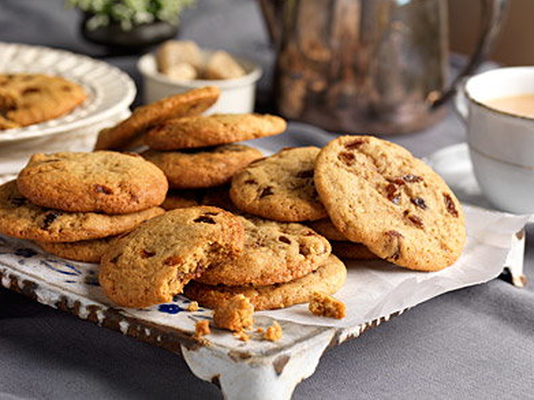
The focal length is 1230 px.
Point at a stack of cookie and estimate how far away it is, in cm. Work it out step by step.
Pixel: (191, 142)
Edges: (99, 139), (284, 130)
Span in pixels = sqrt((284 - 99)^2 + (139 - 130)^2) = 185 px
True span: about 9.0 cm
Depth = focal length * true span / span in pixels = 1230 * 9.0 / 185 = 59.8 cm
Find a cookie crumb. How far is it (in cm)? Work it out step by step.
Pixel: (327, 306)
Edges: (310, 301), (344, 313)
Span in pixels = sqrt((344 - 310)^2 + (313 - 301)^2) = 36 px
True span: about 1.5 cm
Depth = focal length * true span / span in pixels = 1230 * 1.5 / 36 = 51.2 cm
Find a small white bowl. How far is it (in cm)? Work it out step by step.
Pixel: (228, 88)
Edges: (142, 79), (256, 90)
Span in pixels = sqrt((256 - 142)^2 + (90 - 79)^2) = 115 px
True span: about 7.4 cm
Depth = focal length * true span / span in pixels = 1230 * 7.4 / 115 = 79.1 cm
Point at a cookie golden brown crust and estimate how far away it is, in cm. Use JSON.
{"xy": [52, 220], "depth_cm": 54.3}
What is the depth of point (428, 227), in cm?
55.6
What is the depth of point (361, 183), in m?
0.561
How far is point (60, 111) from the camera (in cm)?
71.8
